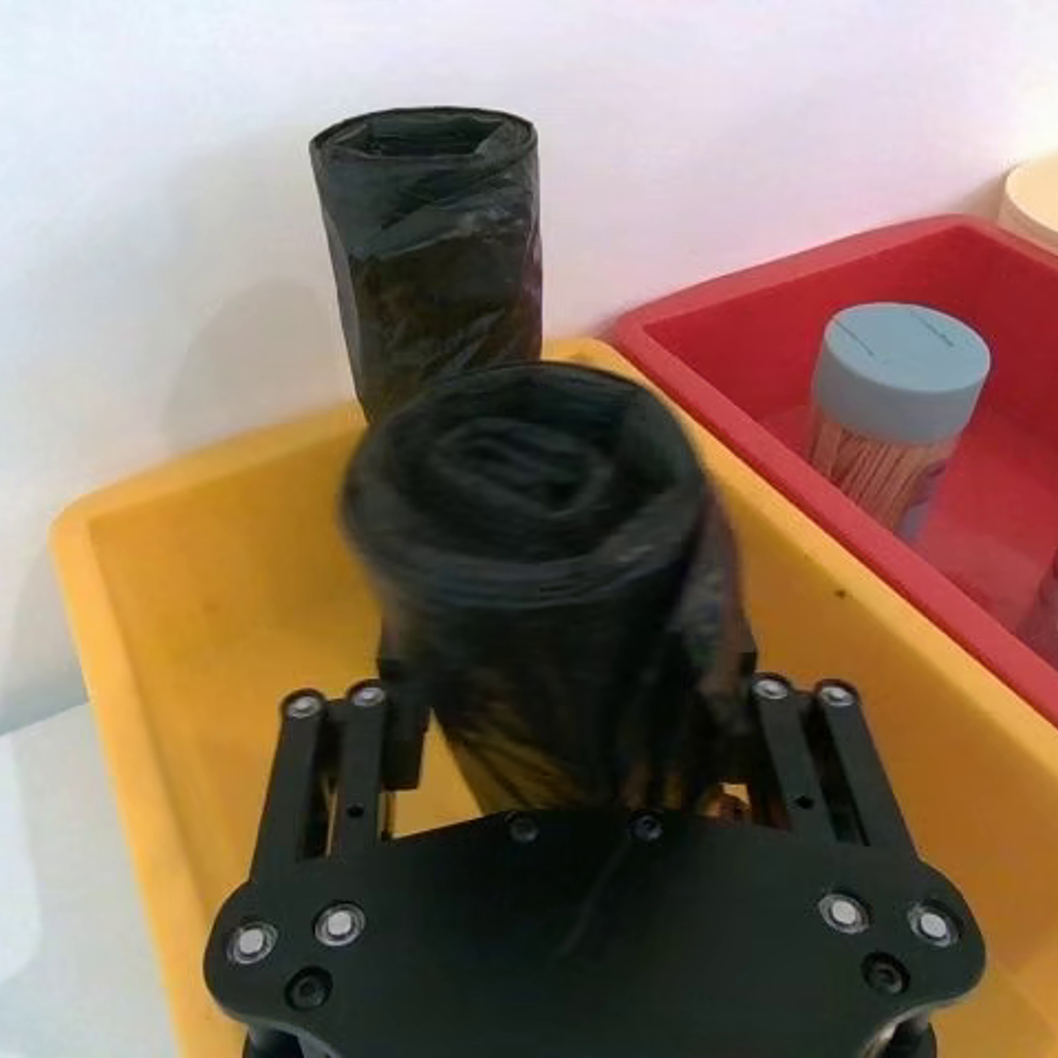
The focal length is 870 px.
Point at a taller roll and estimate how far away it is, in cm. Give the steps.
Pixel: (430, 245)
Endpoints: (335, 273), (538, 234)
Apparent size = sqrt((538 - 335)^2 + (273 - 234)^2) = 207 px
Physical size: about 4.5 cm
Depth = focal length * physical size / apparent size = 870 * 4.5 / 207 = 18.9 cm
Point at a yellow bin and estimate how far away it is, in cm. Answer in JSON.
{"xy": [166, 642], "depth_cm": 26.7}
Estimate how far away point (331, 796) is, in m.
0.137
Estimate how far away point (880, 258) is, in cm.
34.3
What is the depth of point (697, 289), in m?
0.316
